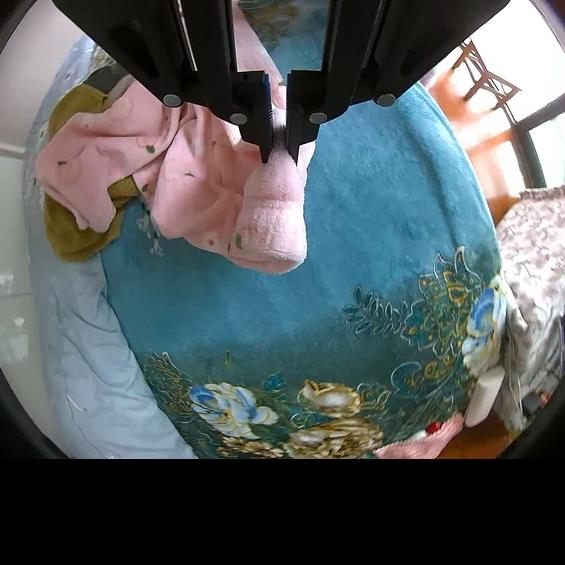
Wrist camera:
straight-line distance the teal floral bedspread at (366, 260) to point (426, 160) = 153 millimetres
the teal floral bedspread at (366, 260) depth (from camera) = 255 millimetres
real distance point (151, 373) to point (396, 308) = 499 millimetres
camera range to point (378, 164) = 251 millimetres
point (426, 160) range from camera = 235 millimetres
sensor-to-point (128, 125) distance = 230 millimetres
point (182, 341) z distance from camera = 311 millimetres
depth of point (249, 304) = 288 millimetres
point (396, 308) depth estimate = 244 millimetres
